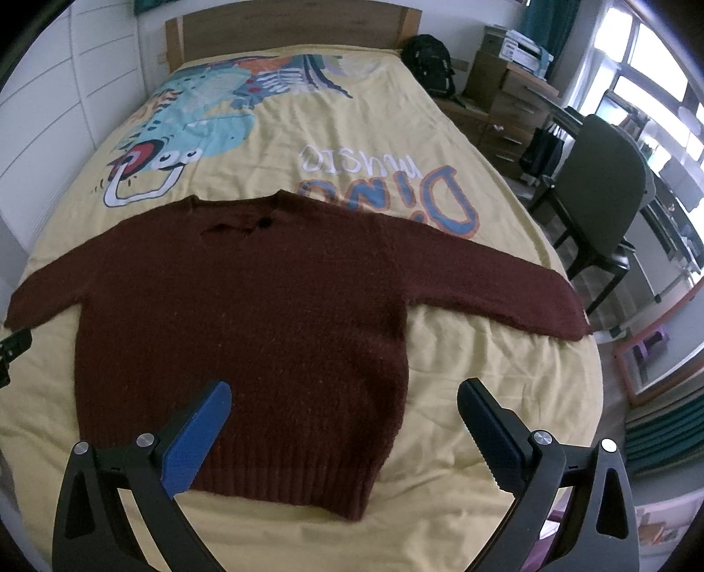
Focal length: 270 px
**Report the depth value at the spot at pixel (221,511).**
22.0 cm

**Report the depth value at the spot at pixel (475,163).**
65.1 cm

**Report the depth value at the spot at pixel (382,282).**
37.4 cm

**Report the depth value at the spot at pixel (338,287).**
36.7 cm

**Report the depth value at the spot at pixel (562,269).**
46.8 cm

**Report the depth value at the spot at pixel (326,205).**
43.9 cm

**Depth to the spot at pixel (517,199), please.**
56.0 cm

